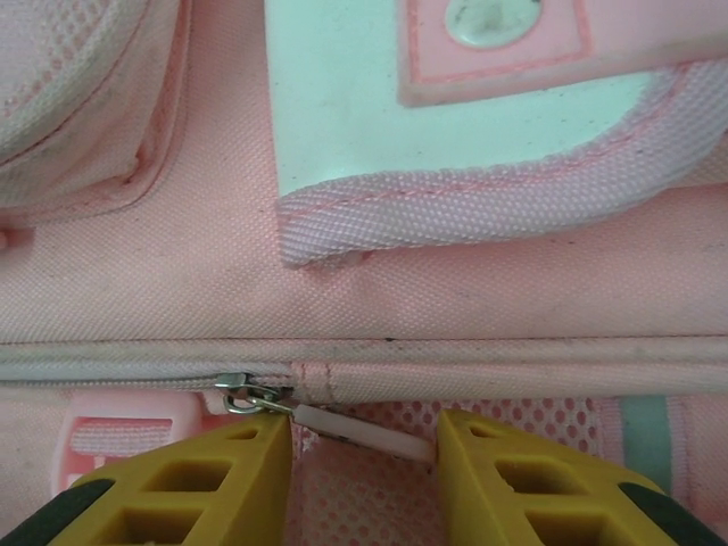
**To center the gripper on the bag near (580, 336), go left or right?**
right

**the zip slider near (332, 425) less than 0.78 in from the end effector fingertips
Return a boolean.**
true

